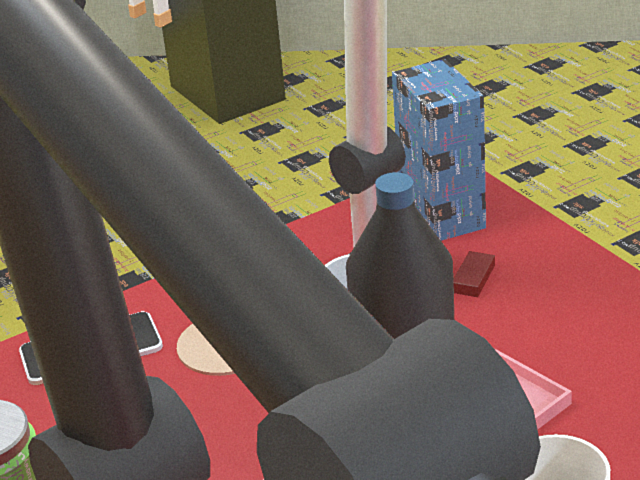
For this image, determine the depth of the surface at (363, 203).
Close to 1.46 m.
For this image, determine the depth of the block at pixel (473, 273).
Its depth is about 1.52 m.
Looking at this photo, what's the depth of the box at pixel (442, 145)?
Looks like 1.53 m.
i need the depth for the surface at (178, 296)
Its depth is about 0.77 m.
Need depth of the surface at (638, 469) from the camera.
1.28 m, roughly.
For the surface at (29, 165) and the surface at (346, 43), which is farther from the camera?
I'd go with the surface at (346, 43).
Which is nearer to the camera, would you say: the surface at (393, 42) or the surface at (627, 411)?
the surface at (627, 411)
